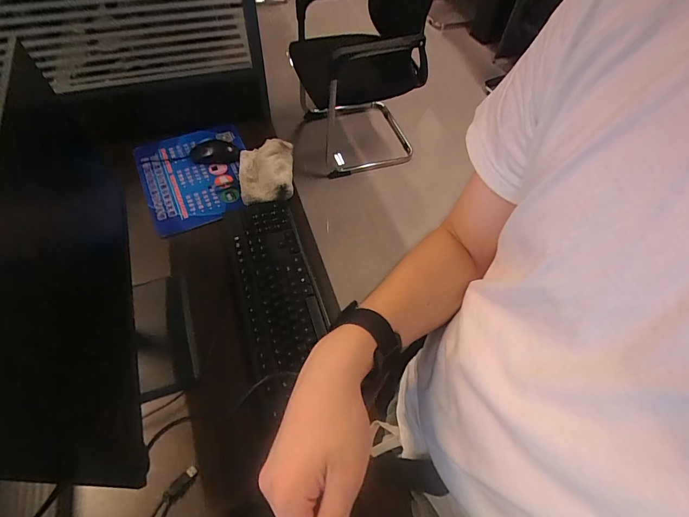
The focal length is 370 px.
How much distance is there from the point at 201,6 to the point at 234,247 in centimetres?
46.5

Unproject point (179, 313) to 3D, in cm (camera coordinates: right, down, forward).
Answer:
(-29.5, 9.9, 66.8)

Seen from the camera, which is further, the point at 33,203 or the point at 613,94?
the point at 33,203

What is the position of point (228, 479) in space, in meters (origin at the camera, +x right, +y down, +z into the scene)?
(-0.159, 0.303, 0.512)

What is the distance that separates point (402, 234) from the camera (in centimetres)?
184.5

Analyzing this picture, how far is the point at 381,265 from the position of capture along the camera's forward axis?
1.767 meters

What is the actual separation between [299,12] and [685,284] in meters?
1.592

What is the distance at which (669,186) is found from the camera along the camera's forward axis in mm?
171

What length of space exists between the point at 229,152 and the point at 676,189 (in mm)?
854

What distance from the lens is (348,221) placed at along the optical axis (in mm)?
1761

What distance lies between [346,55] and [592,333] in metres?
1.291

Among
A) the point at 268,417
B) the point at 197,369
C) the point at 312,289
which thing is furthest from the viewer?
the point at 312,289

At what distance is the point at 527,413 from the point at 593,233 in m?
0.124

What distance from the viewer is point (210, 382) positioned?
2.004ft

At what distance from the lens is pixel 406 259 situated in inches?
15.16

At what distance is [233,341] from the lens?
0.647m

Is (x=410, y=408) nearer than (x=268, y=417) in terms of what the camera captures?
Yes

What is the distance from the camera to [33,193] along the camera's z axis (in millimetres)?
592

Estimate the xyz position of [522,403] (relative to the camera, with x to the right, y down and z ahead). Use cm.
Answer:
(12.0, 9.8, 25.1)

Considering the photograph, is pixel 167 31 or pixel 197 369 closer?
pixel 197 369

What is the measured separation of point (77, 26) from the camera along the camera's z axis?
0.659 meters

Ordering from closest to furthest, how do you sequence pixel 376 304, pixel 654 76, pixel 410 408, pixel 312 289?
pixel 654 76
pixel 376 304
pixel 410 408
pixel 312 289

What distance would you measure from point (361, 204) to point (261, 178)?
103.4 cm
